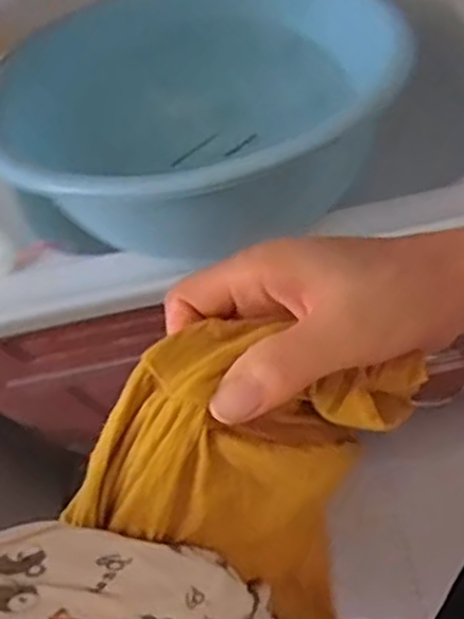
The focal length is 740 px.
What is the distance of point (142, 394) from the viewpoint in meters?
0.285

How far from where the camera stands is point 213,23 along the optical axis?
80.4 cm

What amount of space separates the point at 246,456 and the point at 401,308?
7.9cm

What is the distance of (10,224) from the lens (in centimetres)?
79.2

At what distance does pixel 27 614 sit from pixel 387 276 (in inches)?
7.10

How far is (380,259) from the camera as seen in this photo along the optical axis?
271 mm

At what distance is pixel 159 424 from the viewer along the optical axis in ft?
0.902

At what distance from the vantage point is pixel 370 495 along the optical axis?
1339mm

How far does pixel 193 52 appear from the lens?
2.652ft

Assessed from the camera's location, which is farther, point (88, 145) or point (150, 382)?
point (88, 145)

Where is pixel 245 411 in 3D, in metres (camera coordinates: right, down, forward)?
(0.006, 0.036, 0.261)

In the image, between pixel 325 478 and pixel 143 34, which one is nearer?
pixel 325 478

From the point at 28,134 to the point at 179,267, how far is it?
201mm

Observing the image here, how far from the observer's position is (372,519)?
1341 millimetres

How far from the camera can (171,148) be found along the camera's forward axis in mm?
817

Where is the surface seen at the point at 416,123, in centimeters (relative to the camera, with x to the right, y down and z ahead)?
(22.3, -22.1, 87.5)

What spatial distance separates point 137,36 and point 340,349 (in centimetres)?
62.3

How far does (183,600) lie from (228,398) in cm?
9.5

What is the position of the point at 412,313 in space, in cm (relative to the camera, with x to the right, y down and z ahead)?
(6.8, 0.2, 26.9)

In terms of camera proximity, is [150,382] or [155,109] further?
[155,109]

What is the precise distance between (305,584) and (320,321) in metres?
0.225
